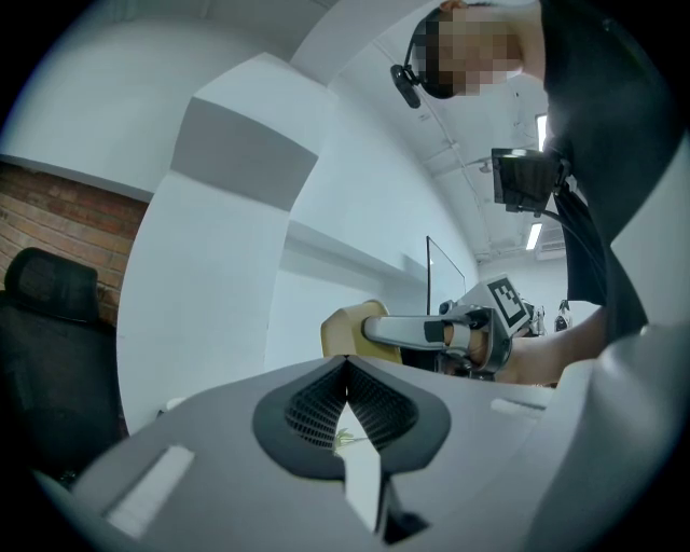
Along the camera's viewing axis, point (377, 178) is 93.9 cm out.
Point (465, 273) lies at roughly 251.4 cm from the camera.
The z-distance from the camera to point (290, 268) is 67.6 cm.
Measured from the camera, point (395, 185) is 107.9 cm away.
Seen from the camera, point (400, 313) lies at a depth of 116.3 cm.
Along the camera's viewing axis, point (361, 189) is 80.7 cm out.
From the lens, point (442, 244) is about 168.1 cm away.
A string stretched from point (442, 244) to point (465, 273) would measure 136.6 cm.
